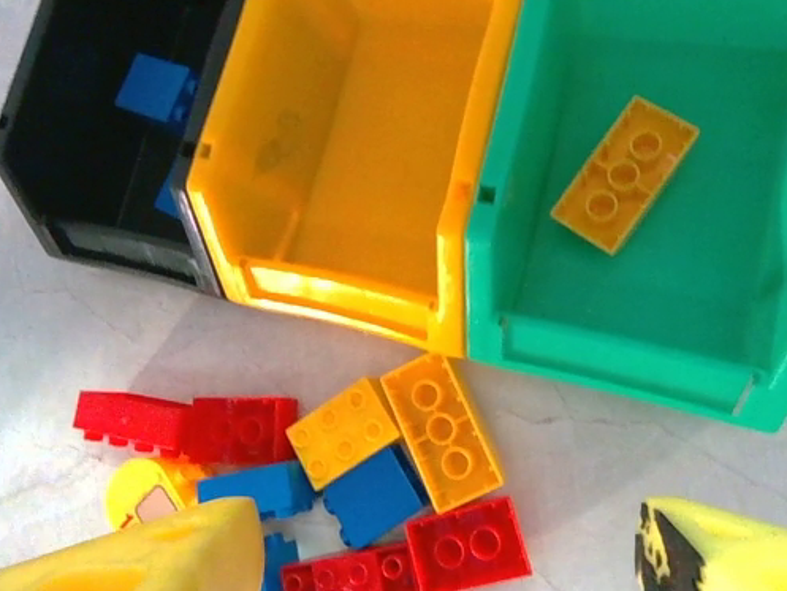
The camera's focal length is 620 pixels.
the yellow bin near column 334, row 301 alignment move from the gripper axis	4.8 centimetres left, 5.2 centimetres down
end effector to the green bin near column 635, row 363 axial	13.1 centimetres
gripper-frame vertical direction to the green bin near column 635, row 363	down
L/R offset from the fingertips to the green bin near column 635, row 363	7.2 centimetres right
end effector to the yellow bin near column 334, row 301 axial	17.7 centimetres
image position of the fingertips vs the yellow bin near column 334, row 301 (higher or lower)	lower
